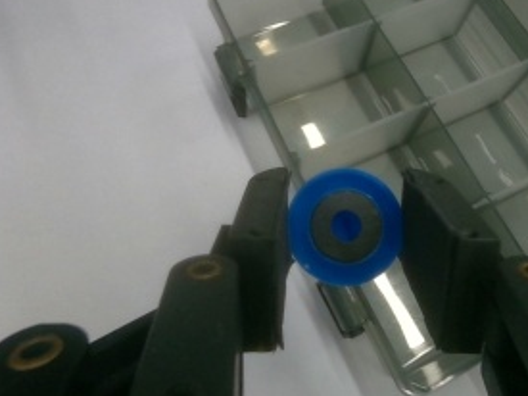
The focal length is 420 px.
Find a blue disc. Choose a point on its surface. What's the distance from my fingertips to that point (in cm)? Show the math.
Where the fingertips would meet: at (339, 197), depth ≈ 11.2 cm
Blue disc: at (338, 183), depth ≈ 8.8 cm
Ahead = object depth - fingertip depth = 8.8 - 11.2 = -2.4 cm
Right of the fingertips ≈ -0.2 cm
Down from the fingertips ≈ -0.4 cm
Total distance = √(ahead² + right² + down²) = √((-2.4)² + (-0.2)² + (-0.4)²) = 2.4 cm
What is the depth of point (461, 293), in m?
0.07
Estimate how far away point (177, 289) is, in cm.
6.1
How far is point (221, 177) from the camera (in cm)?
20.7
